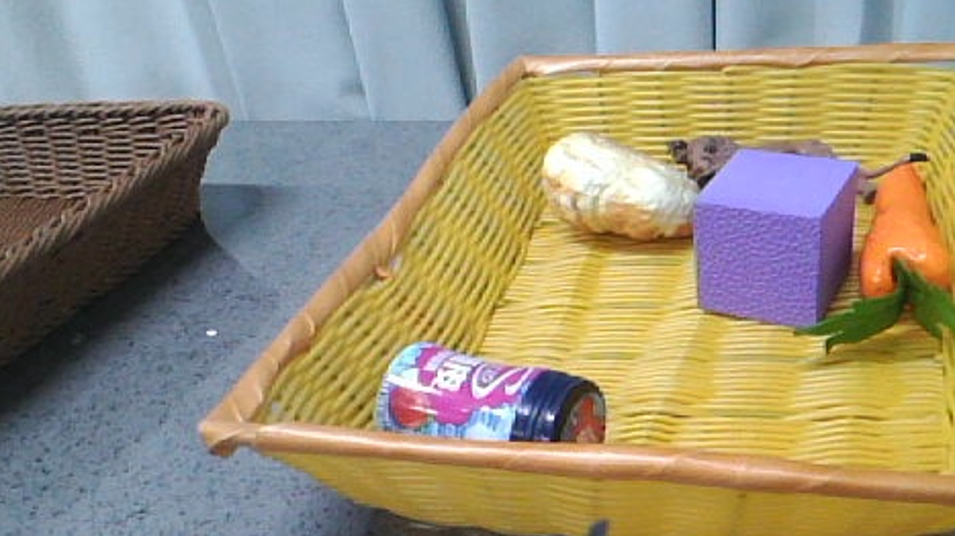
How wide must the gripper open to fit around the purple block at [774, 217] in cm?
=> about 7.5 cm
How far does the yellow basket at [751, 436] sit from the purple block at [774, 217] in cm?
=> about 10.2 cm
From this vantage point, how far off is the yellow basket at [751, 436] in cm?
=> about 40.6 cm
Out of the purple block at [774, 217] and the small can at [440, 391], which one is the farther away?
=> the purple block
